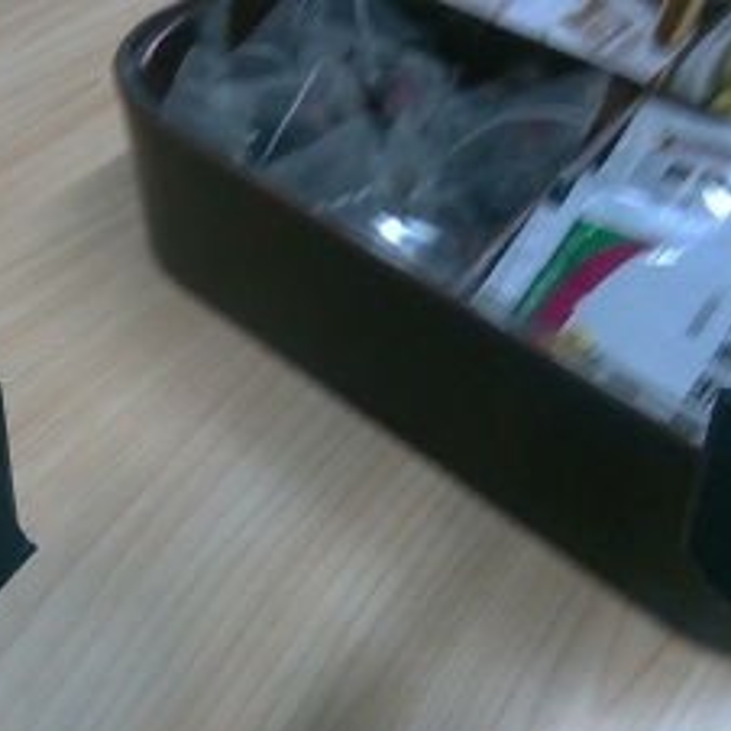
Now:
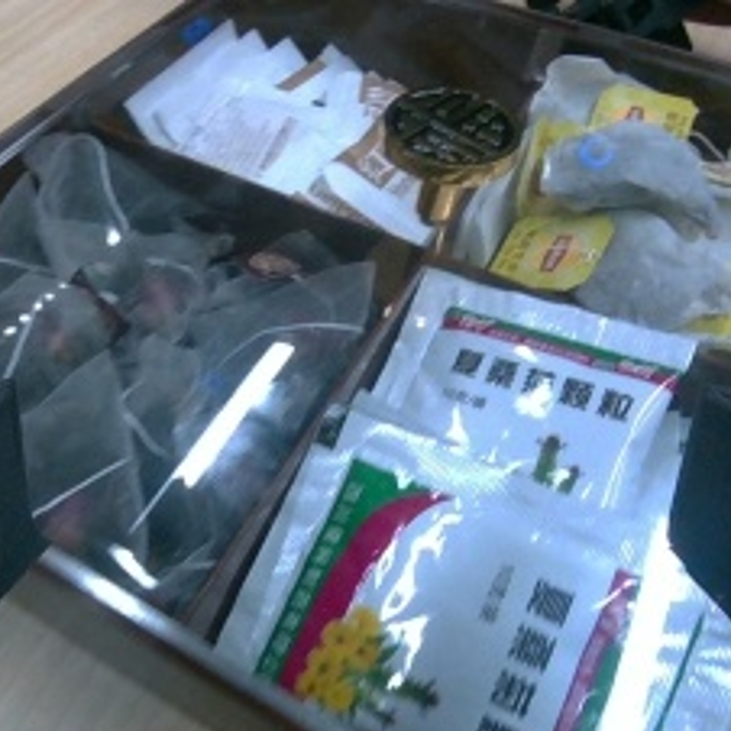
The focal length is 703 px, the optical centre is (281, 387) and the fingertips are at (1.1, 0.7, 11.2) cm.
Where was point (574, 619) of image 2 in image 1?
out of view
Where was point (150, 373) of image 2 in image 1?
[397, 144]
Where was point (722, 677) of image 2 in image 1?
out of view
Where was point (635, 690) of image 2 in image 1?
out of view
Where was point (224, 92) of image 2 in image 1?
out of view
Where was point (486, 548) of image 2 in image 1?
[694, 288]
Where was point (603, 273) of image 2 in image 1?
out of view
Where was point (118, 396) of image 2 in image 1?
[373, 153]
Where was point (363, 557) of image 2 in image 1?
[582, 286]
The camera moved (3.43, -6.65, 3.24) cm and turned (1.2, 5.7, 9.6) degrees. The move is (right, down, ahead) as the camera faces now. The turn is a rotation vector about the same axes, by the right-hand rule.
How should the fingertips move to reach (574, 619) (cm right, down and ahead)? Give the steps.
Match in image 1: out of view, so can't triangulate
Depth by eye ≈ 12.9 cm
Right of the camera = (x - centre x) · depth / focal length = (574 - 281) · 12.9 / 703 = 5.4 cm
Down from the camera = (y - centre y) · depth / focal length = (619 - 387) · 12.9 / 703 = 4.3 cm
From the fingertips = (right, down, depth) - fingertips = (5.4, 4.3, 12.9) - (1.1, 0.7, 11.2) = (4.3, 3.6, 1.7) cm
Between the fingers? no
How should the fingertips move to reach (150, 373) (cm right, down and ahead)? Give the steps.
Match in image 1: (397, 144)
Lens distortion: small
With the camera's turn undone = (397, 144) rotated by (-1.2, -5.7, -9.6) degrees = (286, 152)
Shift in y = 152 - 373 = -221 px
Pixels from centre = 152 - 387 = -235 px
Depth = (focal length · move down - pixels from centre · move ahead) / shift = (703 · (-6.65) - (-235) · 3.24) / (-221) = (-4674.95 - (-761.4)) / (-221) = -3913.55 / (-221) = 17.7 cm
Right of the camera = (x - centre x) · depth / focal length = (150 - 281) · 17.7 / 703 = -3.3 cm
Down from the camera = (y - centre y) · depth / focal length = (373 - 387) · 17.7 / 703 = -0.4 cm
From the fingertips = (right, down, depth) - fingertips = (-3.3, -0.4, 17.7) - (1.1, 0.7, 11.2) = (-4.4, -1.1, 6.5) cm
Between the fingers? no
